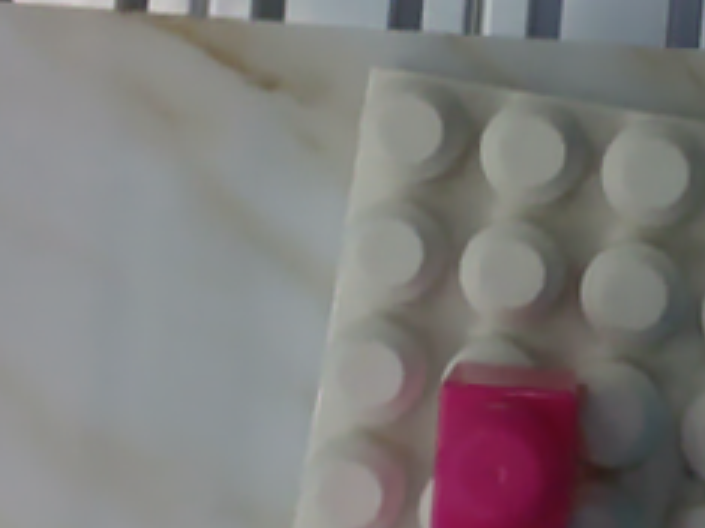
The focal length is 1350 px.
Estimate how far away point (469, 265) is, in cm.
34.7
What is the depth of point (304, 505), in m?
0.361
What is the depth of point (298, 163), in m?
0.388
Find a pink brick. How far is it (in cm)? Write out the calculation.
Pixel: (505, 415)
Edges: (434, 514), (566, 524)
Span in pixels = √((566 − 434)² + (524 − 514)²) = 132 px
Real span ≈ 2.9 cm
Distance = focal length × real span ÷ span in pixels = 1350 × 2.9 ÷ 132 = 29.7 cm
